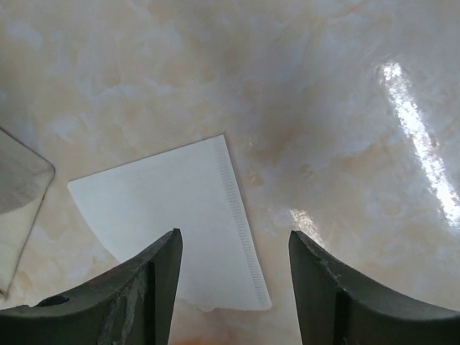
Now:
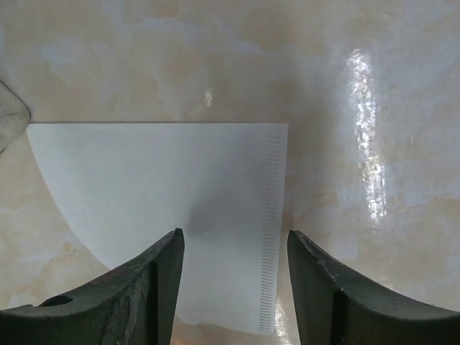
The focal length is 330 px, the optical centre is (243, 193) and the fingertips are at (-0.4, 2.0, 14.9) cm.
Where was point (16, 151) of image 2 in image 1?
[51, 196]
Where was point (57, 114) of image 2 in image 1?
[71, 166]
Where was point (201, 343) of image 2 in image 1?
[208, 325]
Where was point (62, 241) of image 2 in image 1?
[91, 256]
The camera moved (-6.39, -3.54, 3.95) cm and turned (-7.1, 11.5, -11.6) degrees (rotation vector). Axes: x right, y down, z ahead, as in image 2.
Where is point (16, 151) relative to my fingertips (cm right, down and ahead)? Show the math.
Match in image 1: (51, 196)
Lens distortion: small
With the camera's turn undone = (51, 196) rotated by (7.1, -11.5, 11.6) degrees = (-46, 99)
Disparity in x = -46 − 16 = -62 px
Pixels from centre = -46 − 243 = -289 px
Depth = (focal length × move right − pixels from centre × move ahead) ÷ disparity = (330 × (-6.39) − (-289) × 3.95) ÷ (-62) = (-2108.7 − (-1141.55)) ÷ (-62) = -967.15 ÷ (-62) = 15.6 cm
Right of the camera ≈ -10.9 cm
Down from the camera ≈ -2.0 cm
From the fingertips = (right, down, depth) − fingertips = (-10.9, -2.0, 15.6) − (-0.4, 2.0, 14.9) = (-10.5, -4.0, 0.7) cm
Would the fingertips close on that exact spot? no
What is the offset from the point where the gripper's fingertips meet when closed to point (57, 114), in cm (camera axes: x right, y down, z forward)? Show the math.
Match in image 1: (71, 166)
Lens distortion: small
With the camera's turn undone = (71, 166) rotated by (7.1, -11.5, 11.6) degrees = (-15, 70)
Disparity in x = -15 − 57 = -72 px
Pixels from centre = -15 − 243 = -258 px
Depth = (focal length × move right − pixels from centre × move ahead) ÷ disparity = (330 × (-6.39) − (-258) × 3.95) ÷ (-72) = (-2108.7 − (-1019.1)) ÷ (-72) = -1089.6 ÷ (-72) = 15.1 cm
Right of the camera = (x − centre x) × depth ÷ focal length = (57 − 243) × 15.1 ÷ 330 = -8.5 cm
Down from the camera = (y − centre y) × depth ÷ focal length = (114 − 193) × 15.1 ÷ 330 = -3.6 cm
From the fingertips = (right, down, depth) − fingertips = (-8.5, -3.6, 15.1) − (-0.4, 2.0, 14.9) = (-8.1, -5.6, 0.2) cm
Would the fingertips close on that exact spot? no
